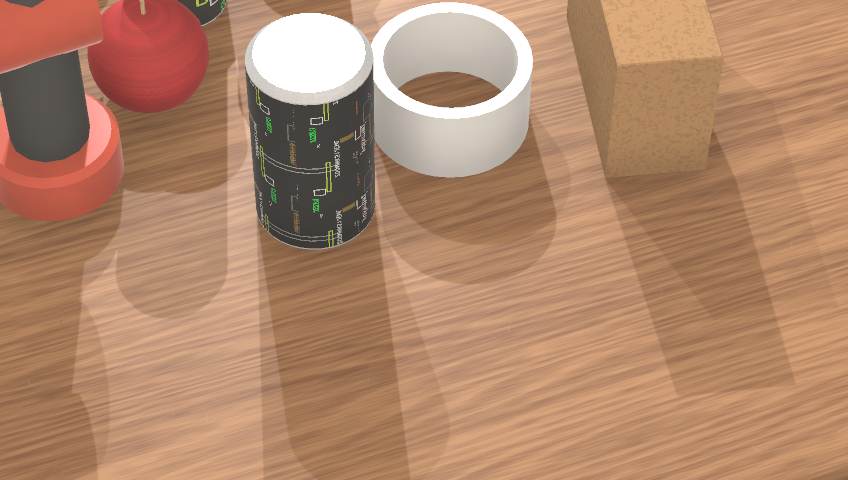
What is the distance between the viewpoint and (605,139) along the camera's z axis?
1182 millimetres

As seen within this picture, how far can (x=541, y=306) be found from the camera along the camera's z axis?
1.135 metres

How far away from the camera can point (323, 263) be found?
1.153 meters

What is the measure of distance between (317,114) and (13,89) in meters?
0.167

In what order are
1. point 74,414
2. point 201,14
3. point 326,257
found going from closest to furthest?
1. point 74,414
2. point 326,257
3. point 201,14

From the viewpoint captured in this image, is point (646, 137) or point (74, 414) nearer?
point (74, 414)

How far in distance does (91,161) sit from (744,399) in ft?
1.224

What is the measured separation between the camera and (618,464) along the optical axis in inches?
42.09

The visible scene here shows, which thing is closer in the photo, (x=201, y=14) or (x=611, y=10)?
(x=611, y=10)

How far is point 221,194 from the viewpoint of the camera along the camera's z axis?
3.886 feet

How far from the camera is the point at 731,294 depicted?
3.745 ft

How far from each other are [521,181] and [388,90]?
0.092 metres

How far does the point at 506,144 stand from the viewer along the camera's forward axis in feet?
3.913

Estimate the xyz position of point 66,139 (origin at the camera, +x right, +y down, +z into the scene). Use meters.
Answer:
(-0.193, -0.054, 1.144)

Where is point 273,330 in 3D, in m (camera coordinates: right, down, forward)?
(-0.080, 0.048, 1.123)

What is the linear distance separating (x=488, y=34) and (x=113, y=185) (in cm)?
23.1

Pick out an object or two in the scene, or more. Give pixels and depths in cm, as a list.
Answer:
- box (648, 81): 113.8 cm

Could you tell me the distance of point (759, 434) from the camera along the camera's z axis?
42.60 inches
